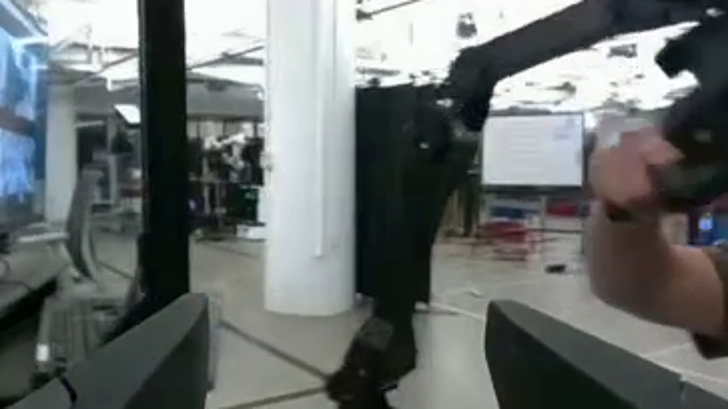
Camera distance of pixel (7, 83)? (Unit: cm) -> 105.7 cm
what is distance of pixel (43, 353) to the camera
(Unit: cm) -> 83.9 cm
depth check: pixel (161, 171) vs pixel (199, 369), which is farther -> pixel (161, 171)
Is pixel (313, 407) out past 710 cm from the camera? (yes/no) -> no
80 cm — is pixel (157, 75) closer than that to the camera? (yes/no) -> yes
